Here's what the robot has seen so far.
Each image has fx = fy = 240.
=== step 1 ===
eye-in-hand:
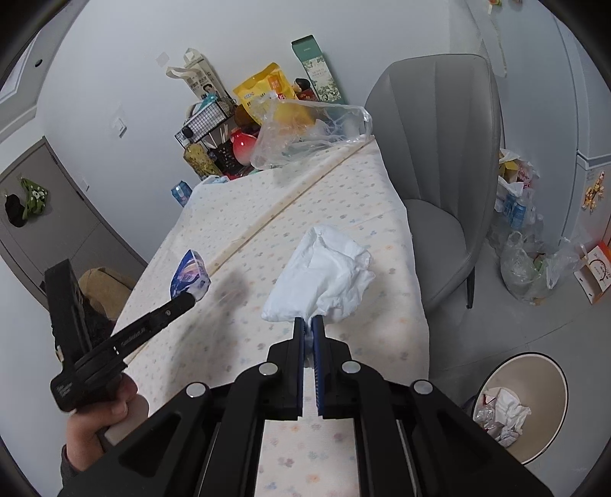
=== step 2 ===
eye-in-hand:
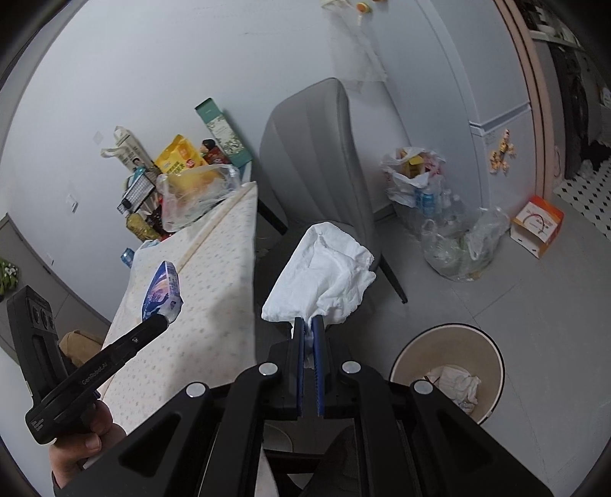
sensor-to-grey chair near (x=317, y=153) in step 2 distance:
67.3 centimeters
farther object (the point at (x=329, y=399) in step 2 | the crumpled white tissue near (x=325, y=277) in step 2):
the crumpled white tissue near (x=325, y=277) in step 2
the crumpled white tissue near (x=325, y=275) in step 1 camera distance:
13.5 centimeters
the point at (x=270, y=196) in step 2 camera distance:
111.9 centimeters
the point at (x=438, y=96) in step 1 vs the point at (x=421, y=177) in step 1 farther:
the point at (x=421, y=177) in step 1
